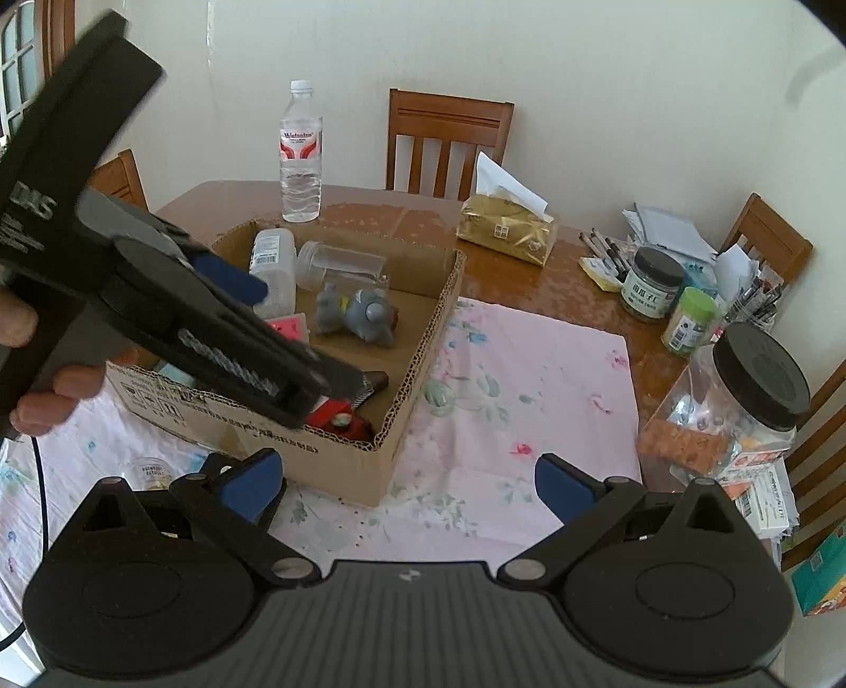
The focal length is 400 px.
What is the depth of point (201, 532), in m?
0.067
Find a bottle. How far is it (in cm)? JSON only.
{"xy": [301, 132], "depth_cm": 46.0}
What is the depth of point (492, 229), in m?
0.507
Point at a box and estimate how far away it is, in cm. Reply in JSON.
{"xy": [424, 275], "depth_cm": 40.2}
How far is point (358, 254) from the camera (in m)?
0.381
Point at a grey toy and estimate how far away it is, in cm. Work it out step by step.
Position in the image: (368, 316)
Edges: (317, 307), (397, 320)
Apparent size = √((397 - 317)² + (320 - 307)²) = 81 px
Physical size ≈ 7.1 cm
Distance from the camera = focal length × physical size / apparent size = 400 × 7.1 / 81 = 35.1 cm
